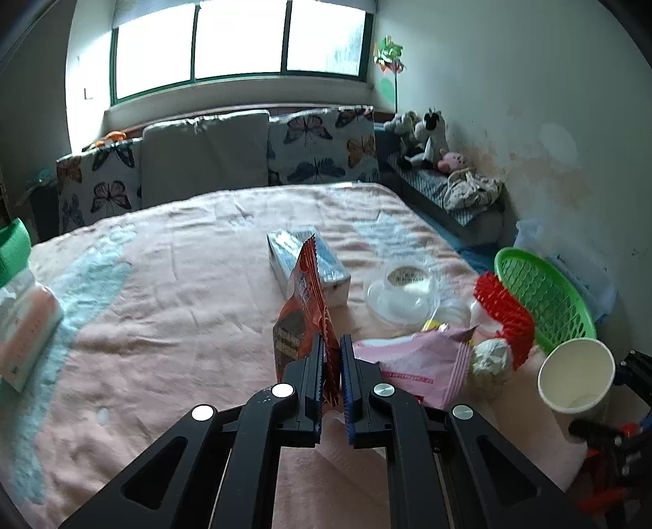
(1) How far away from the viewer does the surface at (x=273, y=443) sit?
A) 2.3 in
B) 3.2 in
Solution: A) 2.3 in
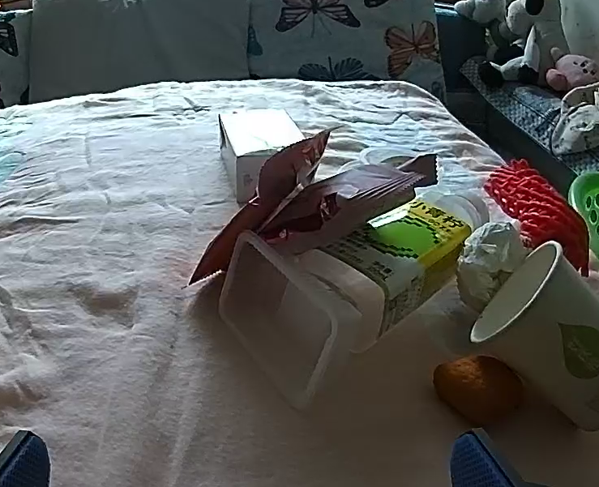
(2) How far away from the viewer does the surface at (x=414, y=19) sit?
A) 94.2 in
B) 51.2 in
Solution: B) 51.2 in
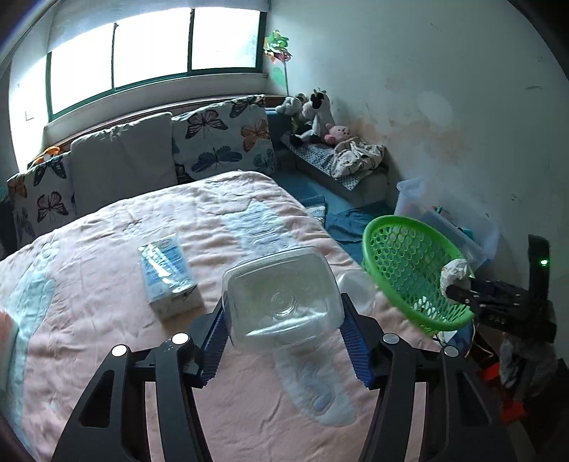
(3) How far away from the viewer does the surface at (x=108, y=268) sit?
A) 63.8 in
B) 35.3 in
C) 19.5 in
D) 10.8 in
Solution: D) 10.8 in
